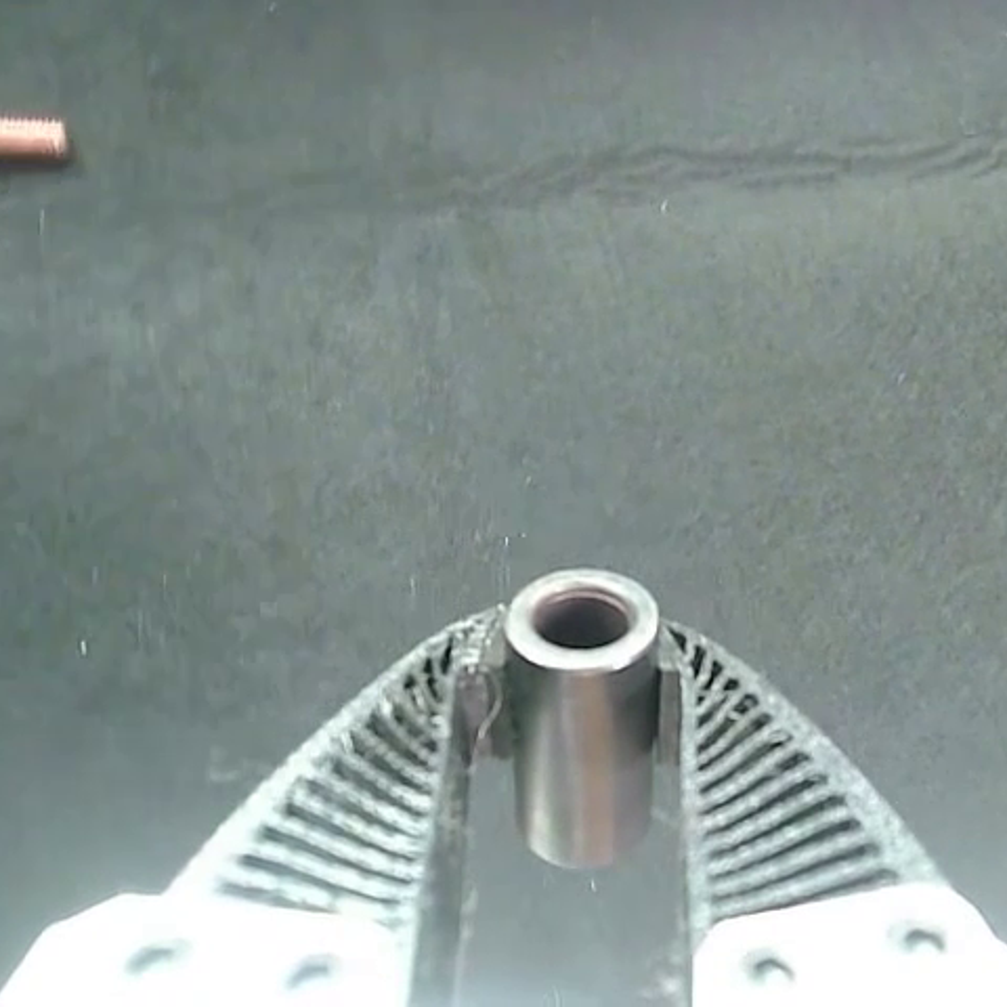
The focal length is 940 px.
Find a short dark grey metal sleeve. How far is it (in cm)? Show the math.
Pixel: (582, 628)
Edge pixels: (581, 571), (581, 867)
Apparent size = 867 - 571 = 296 px
Real size ~ 4.3 cm
Distance from the camera = focal length * real size / apparent size = 940 * 4.3 / 296 = 13.7 cm
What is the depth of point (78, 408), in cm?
23.7
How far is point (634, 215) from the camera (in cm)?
30.3
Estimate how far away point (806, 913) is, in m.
0.081
